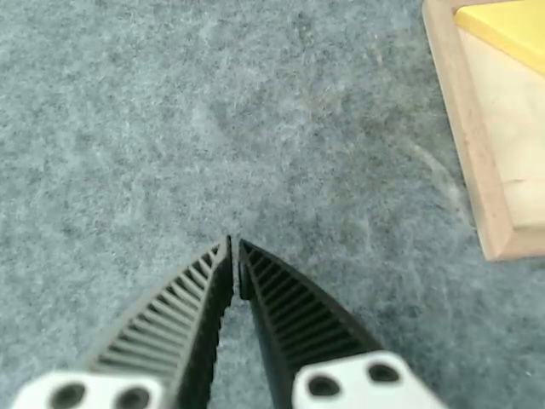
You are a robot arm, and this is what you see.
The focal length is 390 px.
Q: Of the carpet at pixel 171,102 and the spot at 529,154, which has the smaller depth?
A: spot at 529,154
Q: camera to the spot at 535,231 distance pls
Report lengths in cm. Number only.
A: 14.2
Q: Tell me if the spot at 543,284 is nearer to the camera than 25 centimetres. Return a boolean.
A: true
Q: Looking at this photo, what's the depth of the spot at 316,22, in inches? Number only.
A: 7.4
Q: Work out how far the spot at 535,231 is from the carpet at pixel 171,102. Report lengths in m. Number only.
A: 0.158
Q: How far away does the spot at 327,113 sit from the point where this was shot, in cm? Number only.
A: 17.3
